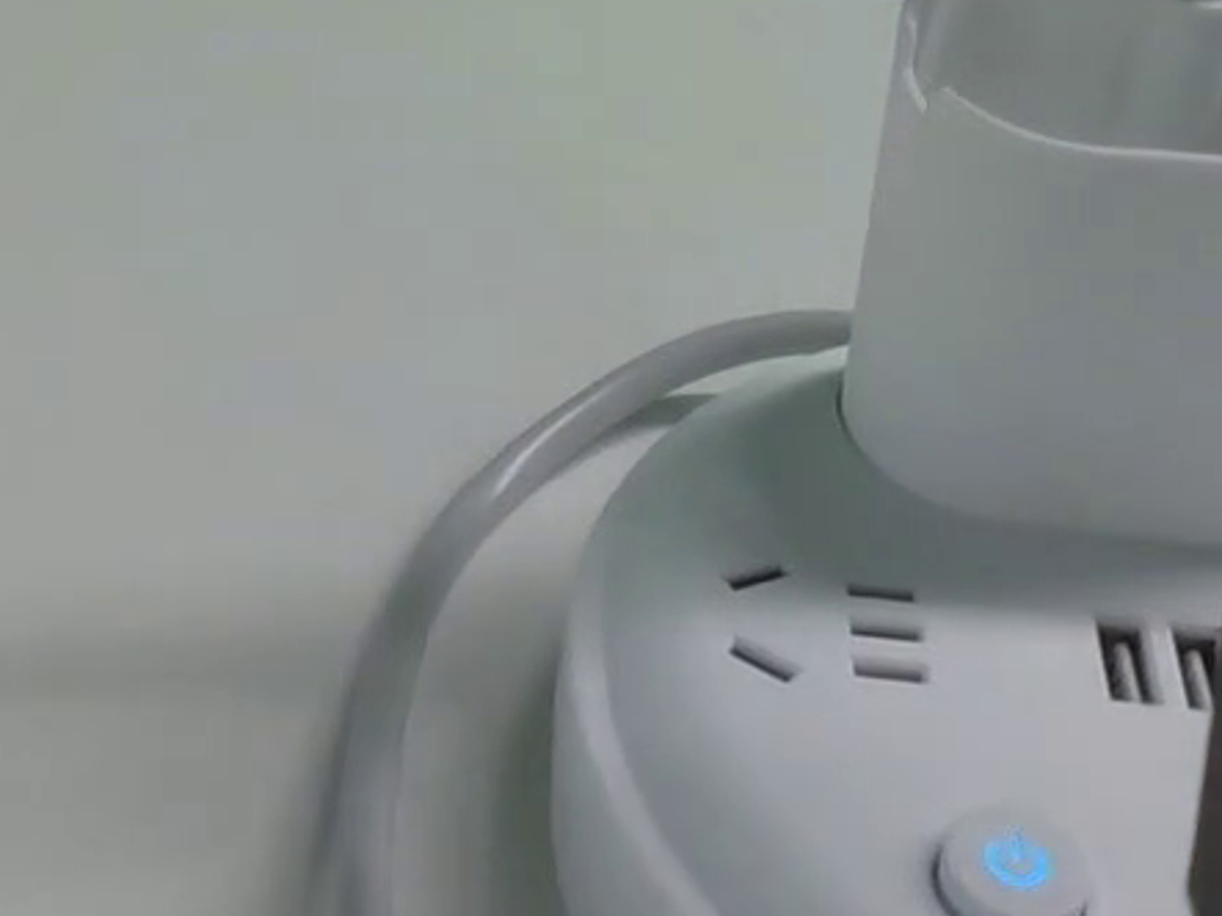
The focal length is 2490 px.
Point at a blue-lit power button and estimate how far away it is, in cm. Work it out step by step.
Pixel: (1016, 892)
Opposite edges: (936, 877), (1088, 877)
Apparent span = 1088 - 936 = 152 px
Real span ≈ 1.6 cm
Distance = focal length · real span / apparent span = 2490 · 1.6 / 152 = 26.2 cm
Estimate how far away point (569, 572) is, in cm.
33.5
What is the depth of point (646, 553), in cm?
29.8
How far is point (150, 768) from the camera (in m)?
0.304
